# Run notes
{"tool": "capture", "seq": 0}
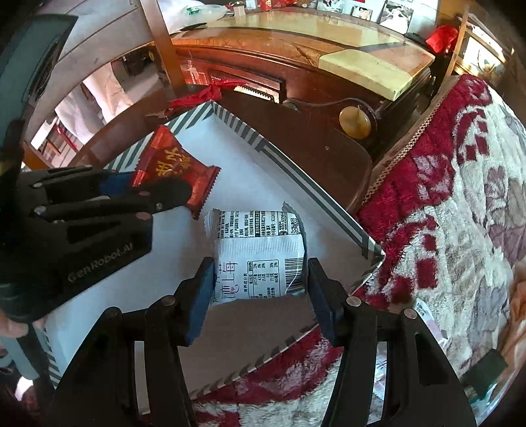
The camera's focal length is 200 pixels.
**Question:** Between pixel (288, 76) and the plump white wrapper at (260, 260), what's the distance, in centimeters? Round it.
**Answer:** 49cm.

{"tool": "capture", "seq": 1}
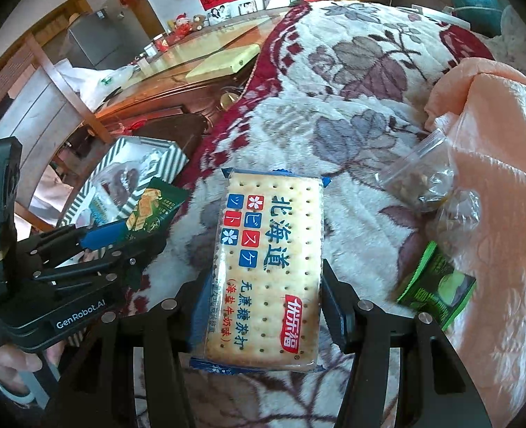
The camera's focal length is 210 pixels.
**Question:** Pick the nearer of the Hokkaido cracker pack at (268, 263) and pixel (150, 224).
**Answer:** The Hokkaido cracker pack at (268, 263).

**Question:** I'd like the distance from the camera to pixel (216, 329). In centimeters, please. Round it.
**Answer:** 9cm.

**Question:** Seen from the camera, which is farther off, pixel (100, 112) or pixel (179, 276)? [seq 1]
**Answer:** Pixel (100, 112).

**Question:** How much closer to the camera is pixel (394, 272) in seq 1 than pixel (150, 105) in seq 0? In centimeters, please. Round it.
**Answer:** 14cm.

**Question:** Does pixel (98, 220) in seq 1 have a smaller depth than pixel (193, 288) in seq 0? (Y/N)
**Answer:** N.

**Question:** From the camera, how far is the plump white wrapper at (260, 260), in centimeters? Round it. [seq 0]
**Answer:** 11cm.

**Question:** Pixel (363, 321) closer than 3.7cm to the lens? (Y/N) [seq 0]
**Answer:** N.

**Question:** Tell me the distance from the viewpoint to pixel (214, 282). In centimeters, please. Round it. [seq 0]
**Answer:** 11cm.

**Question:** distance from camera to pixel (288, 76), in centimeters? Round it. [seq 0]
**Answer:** 42cm.

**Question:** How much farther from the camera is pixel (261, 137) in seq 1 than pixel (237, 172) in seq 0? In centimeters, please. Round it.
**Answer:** 8cm.

